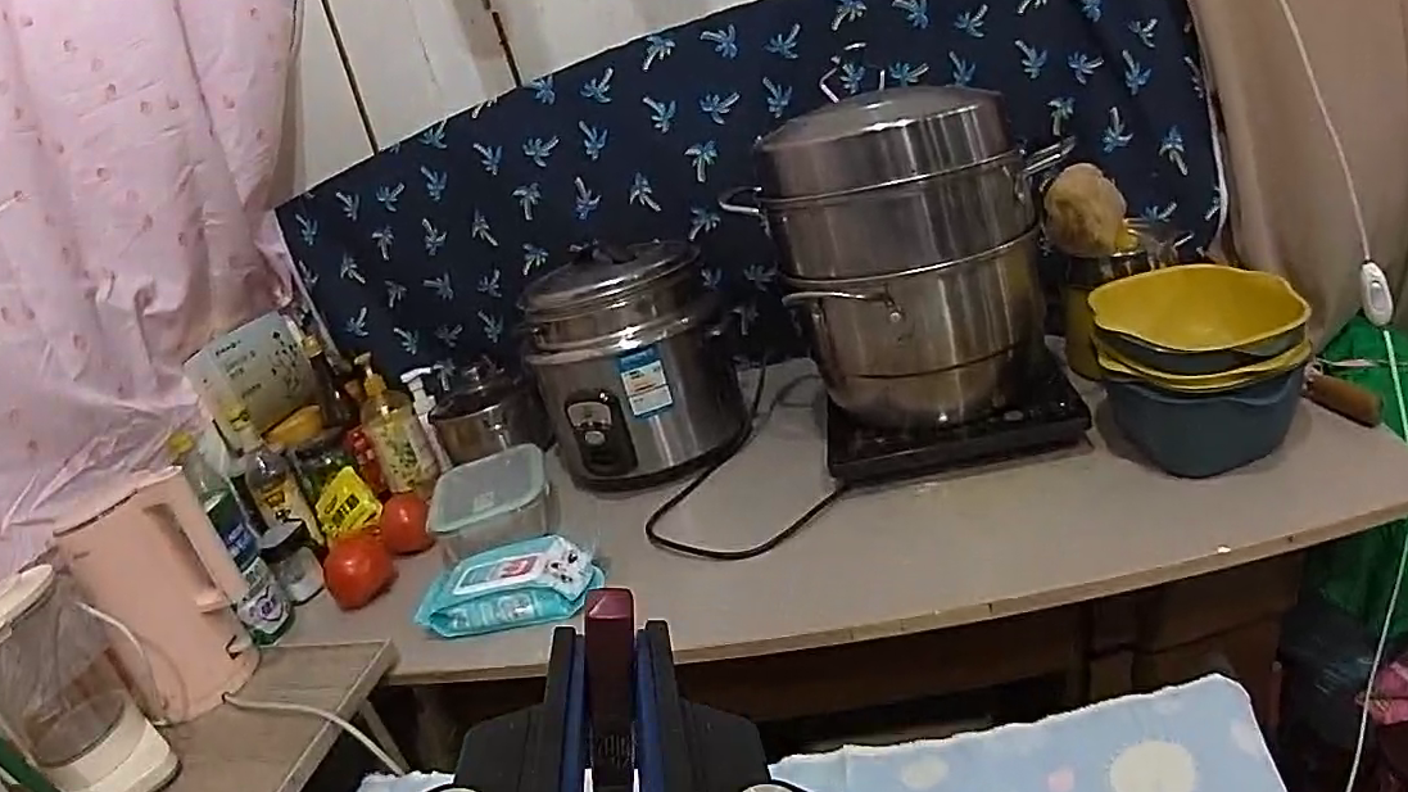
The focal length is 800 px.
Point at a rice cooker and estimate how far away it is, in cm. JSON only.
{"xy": [624, 349], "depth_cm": 88.5}
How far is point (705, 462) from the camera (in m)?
0.959
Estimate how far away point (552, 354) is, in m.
0.924
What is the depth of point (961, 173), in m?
0.647
